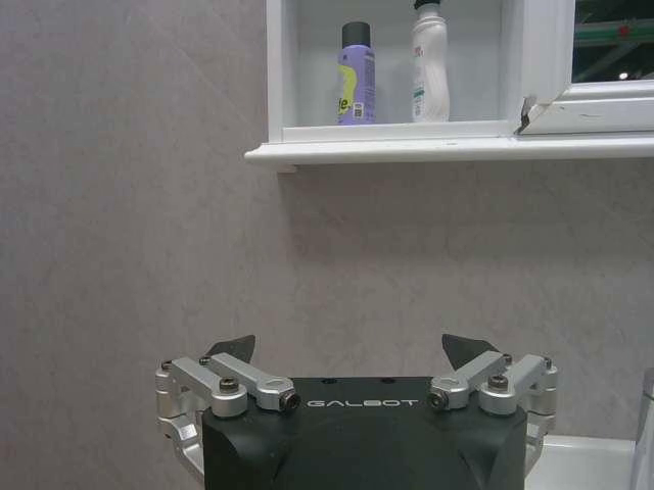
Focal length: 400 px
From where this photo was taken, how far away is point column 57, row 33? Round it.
About 24 in
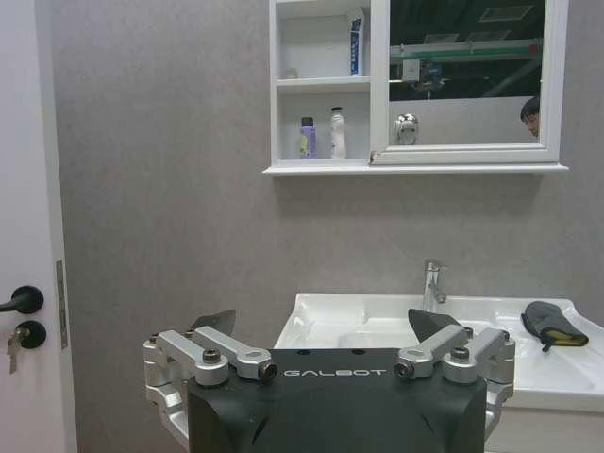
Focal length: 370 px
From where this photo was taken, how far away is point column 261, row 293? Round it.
About 47 in
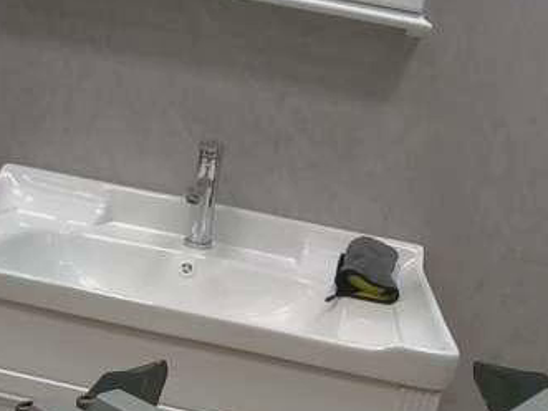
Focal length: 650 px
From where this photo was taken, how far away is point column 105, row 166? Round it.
About 48 in
